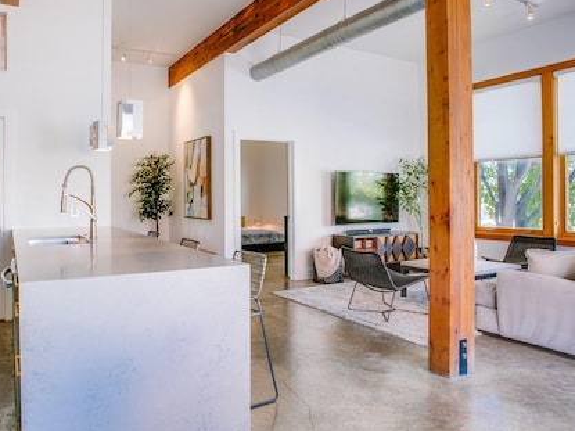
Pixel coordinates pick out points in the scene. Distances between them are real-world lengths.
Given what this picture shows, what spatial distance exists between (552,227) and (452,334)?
13.6 feet

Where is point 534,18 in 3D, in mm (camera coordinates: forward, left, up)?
(6436, -3252, 2639)

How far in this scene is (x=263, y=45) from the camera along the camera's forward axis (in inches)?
261

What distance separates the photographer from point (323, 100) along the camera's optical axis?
23.9ft

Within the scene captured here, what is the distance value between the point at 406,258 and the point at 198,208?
11.2 feet

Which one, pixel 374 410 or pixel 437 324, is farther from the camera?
pixel 437 324

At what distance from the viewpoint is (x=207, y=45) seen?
6.69 m

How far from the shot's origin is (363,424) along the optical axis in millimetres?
2603

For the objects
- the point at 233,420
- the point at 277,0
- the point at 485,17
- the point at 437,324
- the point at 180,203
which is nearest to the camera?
the point at 233,420

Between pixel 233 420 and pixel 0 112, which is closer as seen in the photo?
pixel 233 420

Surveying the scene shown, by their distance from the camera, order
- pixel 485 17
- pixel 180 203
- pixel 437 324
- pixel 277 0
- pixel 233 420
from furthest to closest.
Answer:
pixel 180 203 > pixel 485 17 > pixel 277 0 > pixel 437 324 > pixel 233 420

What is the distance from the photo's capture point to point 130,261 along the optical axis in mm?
2206

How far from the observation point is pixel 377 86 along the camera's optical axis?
792 cm

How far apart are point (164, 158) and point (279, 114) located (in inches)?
87.9

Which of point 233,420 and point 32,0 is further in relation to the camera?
point 32,0

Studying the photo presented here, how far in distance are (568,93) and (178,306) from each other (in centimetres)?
650

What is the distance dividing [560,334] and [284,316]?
2.35 metres

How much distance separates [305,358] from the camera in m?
3.61

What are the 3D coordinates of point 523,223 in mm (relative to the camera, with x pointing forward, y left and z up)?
(7060, -3360, -109)

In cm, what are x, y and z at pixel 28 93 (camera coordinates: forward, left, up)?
(434, 267, 125)

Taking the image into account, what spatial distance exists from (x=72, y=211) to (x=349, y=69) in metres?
5.04

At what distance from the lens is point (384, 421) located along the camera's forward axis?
104 inches

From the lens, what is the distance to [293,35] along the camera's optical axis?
6.68 metres
